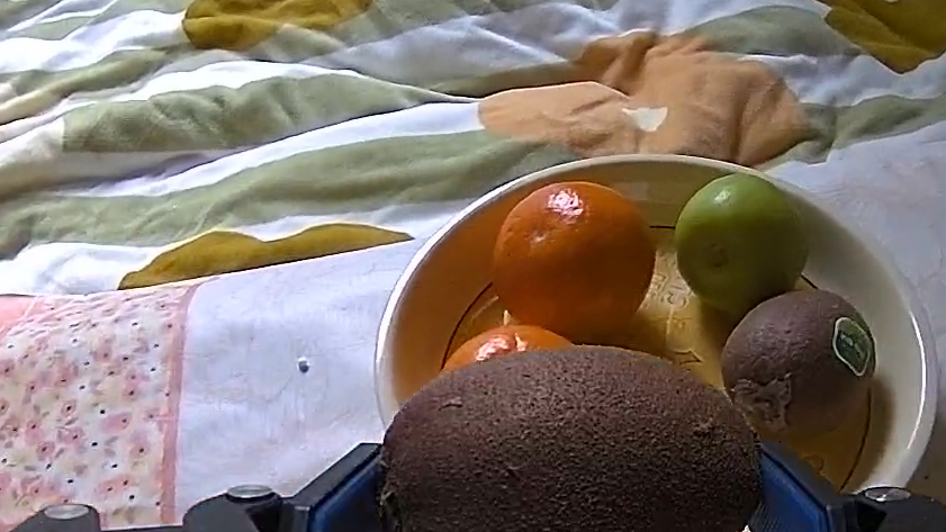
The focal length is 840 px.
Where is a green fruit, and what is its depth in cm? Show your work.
Position in the image: (741, 235)
Endpoints: (681, 273), (796, 211)
Size in pixels = sqrt((796 - 681)^2 + (273 - 211)^2) = 131 px
Actual size: about 5.0 cm
Depth = focal length * actual size / size in pixels = 840 * 5.0 / 131 = 32.1 cm
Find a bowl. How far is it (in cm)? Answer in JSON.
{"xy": [442, 301], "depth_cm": 32.4}
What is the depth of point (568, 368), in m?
0.129
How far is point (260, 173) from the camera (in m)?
0.690
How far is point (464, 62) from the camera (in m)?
0.784
